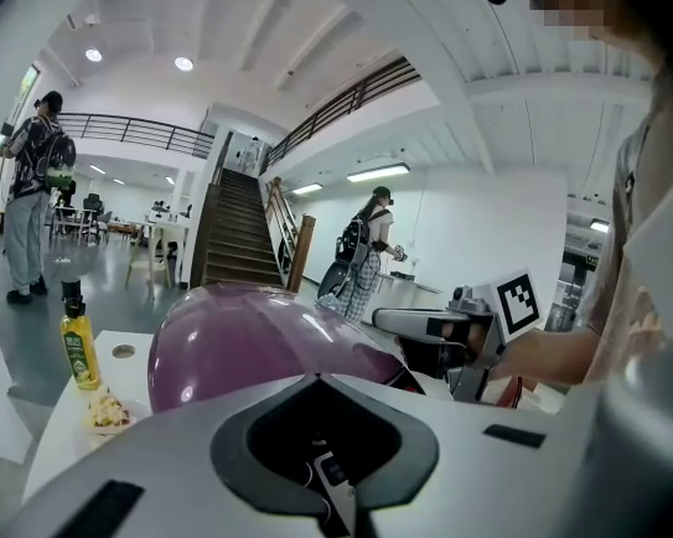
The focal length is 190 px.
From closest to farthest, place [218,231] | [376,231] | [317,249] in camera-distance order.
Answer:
[376,231] < [218,231] < [317,249]

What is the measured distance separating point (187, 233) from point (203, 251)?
29.6 cm

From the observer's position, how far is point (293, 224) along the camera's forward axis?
319.3 cm

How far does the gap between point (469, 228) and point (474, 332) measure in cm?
271.0

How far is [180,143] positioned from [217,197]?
5109 mm

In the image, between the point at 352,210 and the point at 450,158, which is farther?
the point at 352,210

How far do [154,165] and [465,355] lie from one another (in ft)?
24.30

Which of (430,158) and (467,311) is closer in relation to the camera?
(467,311)

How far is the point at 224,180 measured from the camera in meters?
4.34

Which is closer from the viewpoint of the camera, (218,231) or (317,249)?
(218,231)

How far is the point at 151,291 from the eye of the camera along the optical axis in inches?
58.66

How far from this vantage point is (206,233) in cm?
190.7

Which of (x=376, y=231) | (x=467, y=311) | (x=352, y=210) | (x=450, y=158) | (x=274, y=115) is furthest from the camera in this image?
(x=274, y=115)

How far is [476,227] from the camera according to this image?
7.153ft

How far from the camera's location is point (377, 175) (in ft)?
9.29

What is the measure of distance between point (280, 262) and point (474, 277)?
10.061ft

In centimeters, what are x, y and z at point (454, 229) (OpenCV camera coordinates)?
(163.2, -55.2, 240.8)

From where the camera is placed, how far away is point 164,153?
3.70 metres

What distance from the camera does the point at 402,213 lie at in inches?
120.18

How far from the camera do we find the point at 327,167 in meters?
3.57

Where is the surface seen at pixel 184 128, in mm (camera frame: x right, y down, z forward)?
(-4434, -4423, 3877)

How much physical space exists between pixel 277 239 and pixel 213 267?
5.735 feet

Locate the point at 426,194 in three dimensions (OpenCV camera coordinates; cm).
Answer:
(142.4, -117.7, 275.2)
